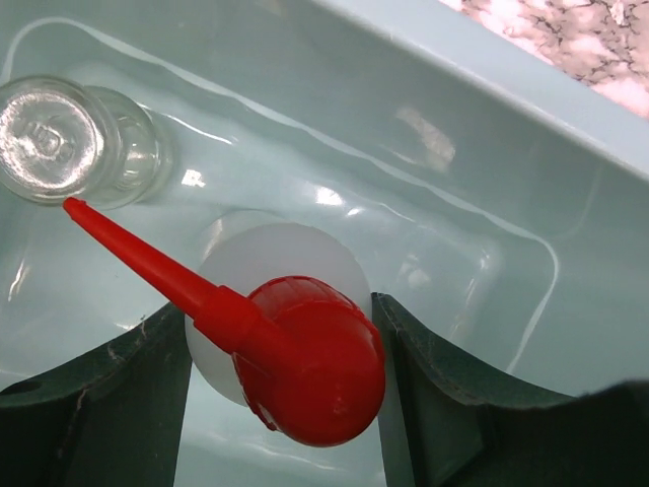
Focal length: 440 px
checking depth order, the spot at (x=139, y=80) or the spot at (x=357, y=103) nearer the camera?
The spot at (x=357, y=103)
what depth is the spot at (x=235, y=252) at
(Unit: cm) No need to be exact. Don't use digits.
Thirteen centimetres
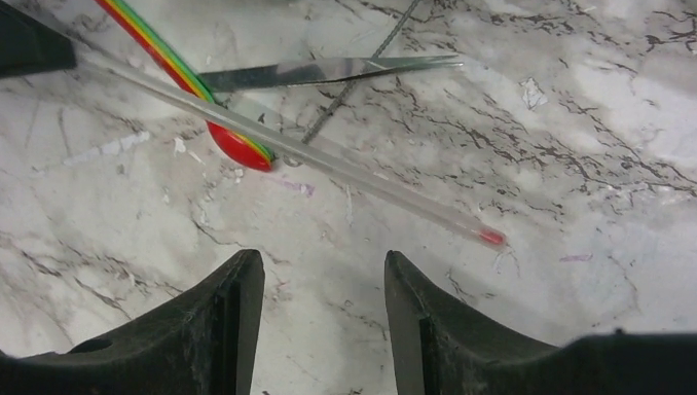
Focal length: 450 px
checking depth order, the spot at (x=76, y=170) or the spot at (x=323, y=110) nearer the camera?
The spot at (x=323, y=110)
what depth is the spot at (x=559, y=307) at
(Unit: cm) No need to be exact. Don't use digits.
Eighteen centimetres
